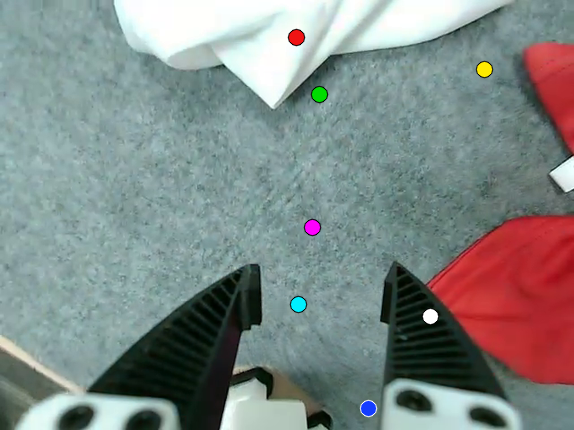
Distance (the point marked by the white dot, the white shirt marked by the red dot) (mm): 140
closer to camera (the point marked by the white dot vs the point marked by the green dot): point marked by the white dot
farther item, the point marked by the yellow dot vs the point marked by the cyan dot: point marked by the cyan dot
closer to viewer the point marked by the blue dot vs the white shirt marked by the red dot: white shirt marked by the red dot
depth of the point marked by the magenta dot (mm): 234
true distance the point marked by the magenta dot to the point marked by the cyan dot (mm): 49
